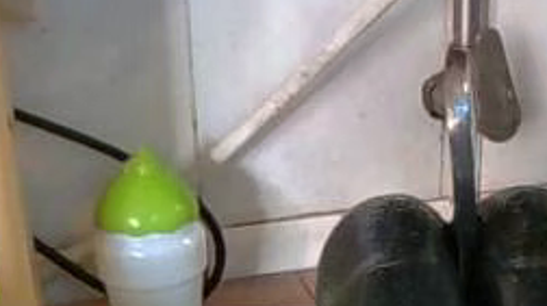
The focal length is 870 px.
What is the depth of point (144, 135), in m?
0.51
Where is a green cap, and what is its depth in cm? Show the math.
Position in the image: (150, 200)
Edges: (114, 181), (174, 231)
Span in the image = sqrt((174 - 114)**2 + (231 - 181)**2) = 78 px
Physical span ~ 3.7 cm
Distance = focal length * physical span / span in the image = 870 * 3.7 / 78 = 41.3 cm
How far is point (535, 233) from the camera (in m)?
0.09
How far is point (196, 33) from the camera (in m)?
0.50
